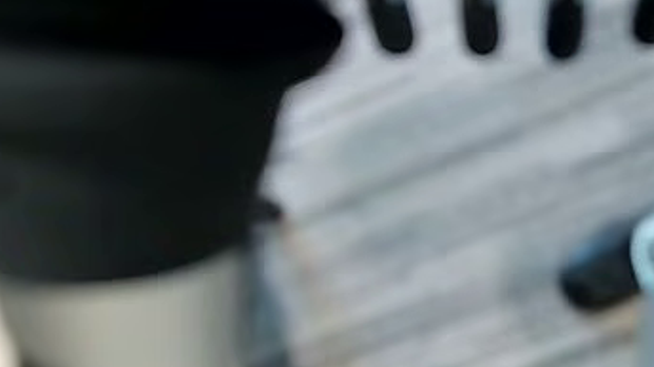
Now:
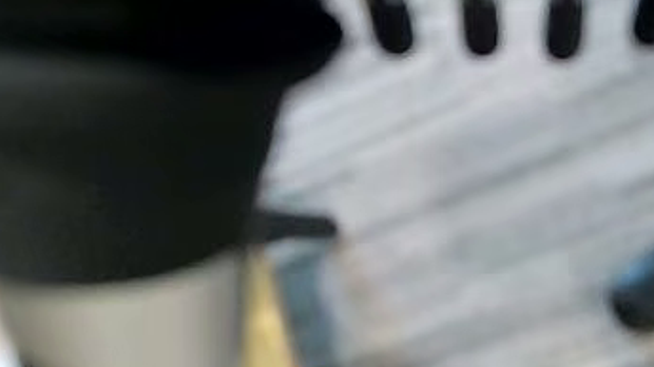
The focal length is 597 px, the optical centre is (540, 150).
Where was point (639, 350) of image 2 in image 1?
[590, 329]
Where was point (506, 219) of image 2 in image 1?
[455, 200]
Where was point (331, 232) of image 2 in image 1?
[277, 215]
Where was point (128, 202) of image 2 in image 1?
on the gripper
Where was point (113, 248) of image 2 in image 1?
on the gripper
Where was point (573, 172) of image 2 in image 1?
[522, 151]
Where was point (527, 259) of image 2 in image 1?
[477, 240]
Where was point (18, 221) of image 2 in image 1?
on the gripper
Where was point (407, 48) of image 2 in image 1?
on the gripper
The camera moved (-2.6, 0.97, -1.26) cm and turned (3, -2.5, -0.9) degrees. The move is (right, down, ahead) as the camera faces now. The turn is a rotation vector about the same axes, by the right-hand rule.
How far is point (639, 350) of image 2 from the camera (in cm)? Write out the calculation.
Match in image 1: (590, 329)
Lens distortion: small
Without the rotation = (590, 329) rotated by (-3, 2.5, 0.9) degrees = (614, 366)
Shift in x = 614 − 639 = -25 px
Pixels from centre = 614 − 540 = 74 px
Depth = (focal length × move right − pixels from centre × move ahead) / shift = (597 × (-2.6) − 74 × (-1.26)) / (-25) = (-1552.2 − (-93.24)) / (-25) = -1458.96 / (-25) = 58.4 cm
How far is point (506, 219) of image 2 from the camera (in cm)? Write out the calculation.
Match in image 1: (455, 200)
Lens distortion: small
Without the rotation = (455, 200) rotated by (-3, 2.5, 0.9) degrees = (480, 230)
Shift in x = 480 − 506 = -26 px
Pixels from centre = 480 − 540 = -60 px
Depth = (focal length × move right − pixels from centre × move ahead) / shift = (597 × (-2.6) − (-60) × (-1.26)) / (-26) = (-1552.2 − 75.6) / (-26) = -1627.8 / (-26) = 62.6 cm
